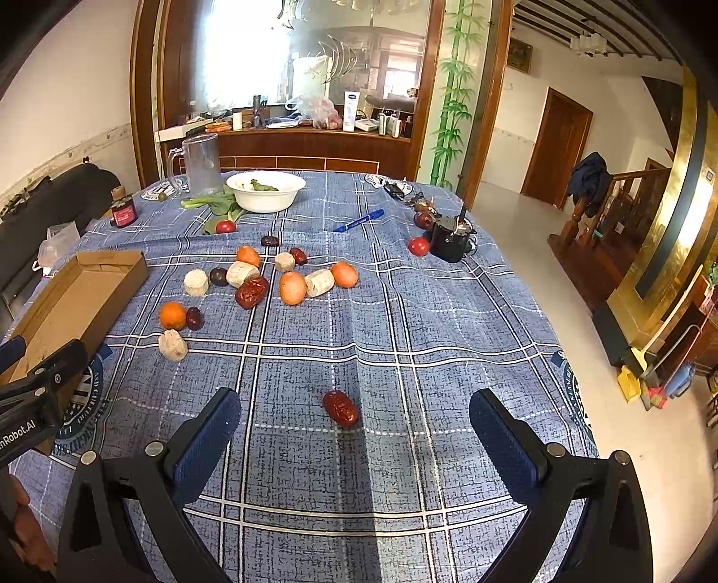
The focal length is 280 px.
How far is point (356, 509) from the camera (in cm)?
15.8
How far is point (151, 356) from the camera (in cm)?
22.7
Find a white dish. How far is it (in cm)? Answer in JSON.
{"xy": [258, 201], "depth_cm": 43.8}
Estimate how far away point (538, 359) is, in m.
0.257
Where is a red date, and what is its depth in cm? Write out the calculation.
Pixel: (340, 407)
Edge pixels: (327, 392), (353, 424)
Size in pixels = sqrt((353 - 327)**2 + (424 - 392)**2) = 41 px
Physical size ~ 3.3 cm
Depth = focal length * physical size / size in pixels = 280 * 3.3 / 41 = 22.5 cm
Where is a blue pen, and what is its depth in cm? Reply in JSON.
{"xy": [377, 213], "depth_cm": 49.5}
